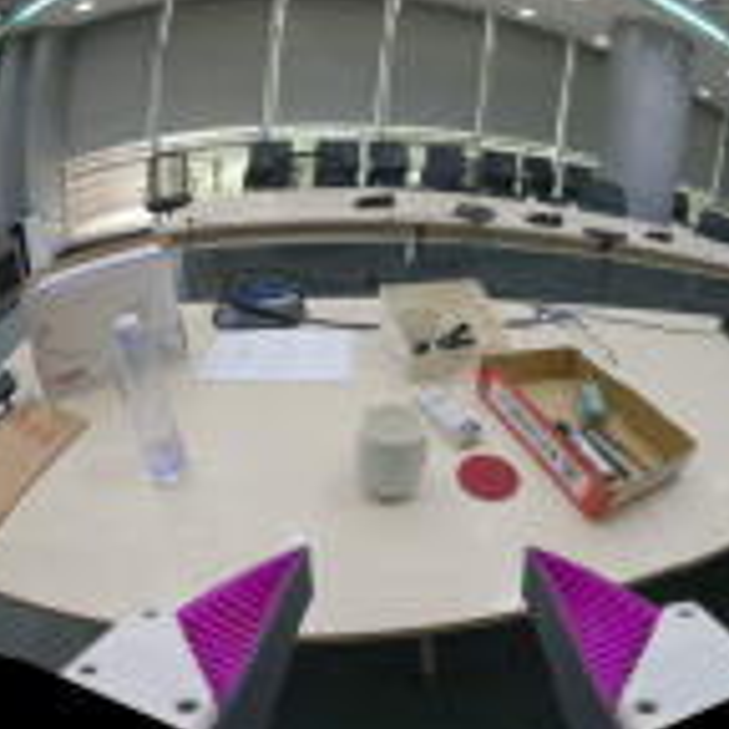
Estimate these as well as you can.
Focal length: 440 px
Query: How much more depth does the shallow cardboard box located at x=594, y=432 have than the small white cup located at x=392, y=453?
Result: 15.7 centimeters
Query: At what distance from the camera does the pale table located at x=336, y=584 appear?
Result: 44.8 centimeters
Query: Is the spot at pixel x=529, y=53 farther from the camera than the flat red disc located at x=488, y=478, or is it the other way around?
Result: The spot at pixel x=529, y=53
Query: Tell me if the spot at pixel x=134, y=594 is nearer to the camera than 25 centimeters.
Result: No
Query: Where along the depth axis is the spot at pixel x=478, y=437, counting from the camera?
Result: 64.9 centimeters
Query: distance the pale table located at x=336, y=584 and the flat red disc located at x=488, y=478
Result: 26.7 centimeters
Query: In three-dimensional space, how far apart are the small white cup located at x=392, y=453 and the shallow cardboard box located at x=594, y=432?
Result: 39.1 centimeters
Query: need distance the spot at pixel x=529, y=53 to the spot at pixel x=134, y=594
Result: 682.8 centimeters
